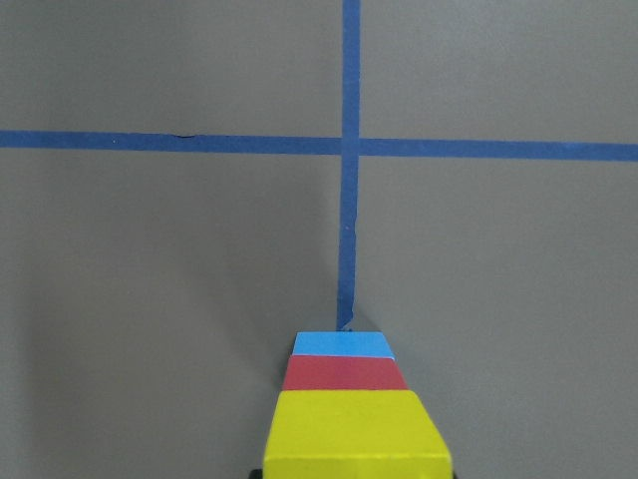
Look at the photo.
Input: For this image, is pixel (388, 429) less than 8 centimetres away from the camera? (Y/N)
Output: N
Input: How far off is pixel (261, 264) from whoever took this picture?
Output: 27.1 centimetres
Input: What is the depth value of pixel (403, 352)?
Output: 27.3 centimetres
